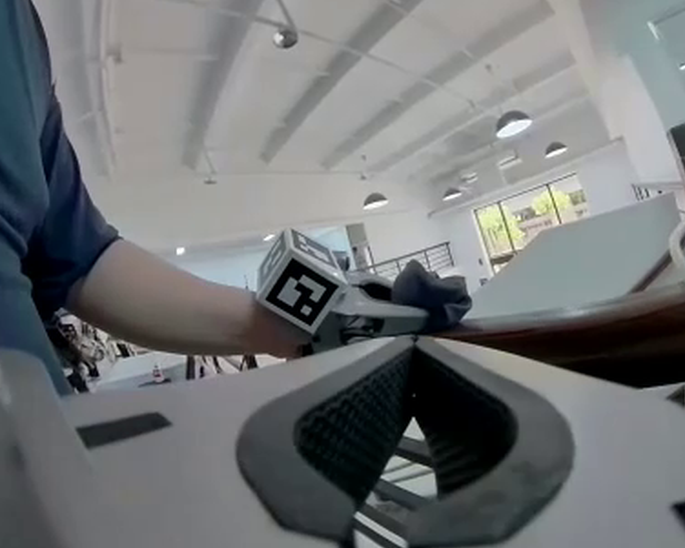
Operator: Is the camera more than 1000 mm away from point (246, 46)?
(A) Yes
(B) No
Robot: (A) Yes
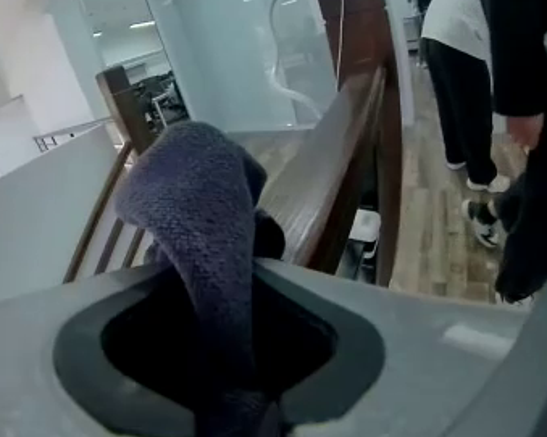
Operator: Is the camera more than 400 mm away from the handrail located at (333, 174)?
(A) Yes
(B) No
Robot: (B) No
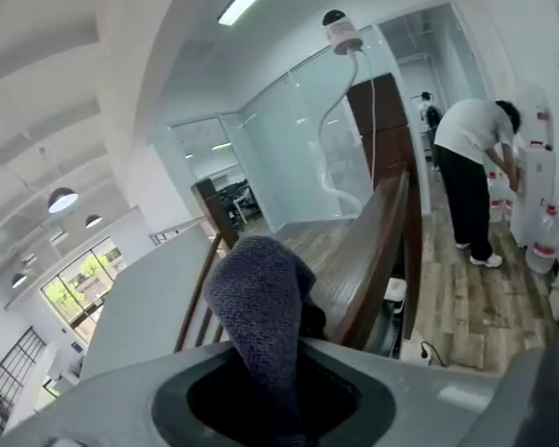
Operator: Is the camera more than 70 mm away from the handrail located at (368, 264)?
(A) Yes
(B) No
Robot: (A) Yes
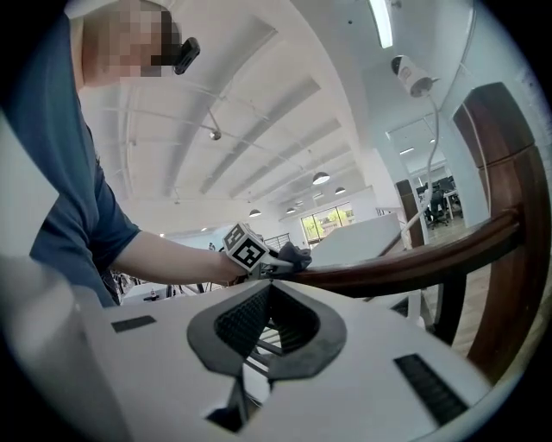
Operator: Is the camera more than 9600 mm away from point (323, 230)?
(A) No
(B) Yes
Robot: (A) No
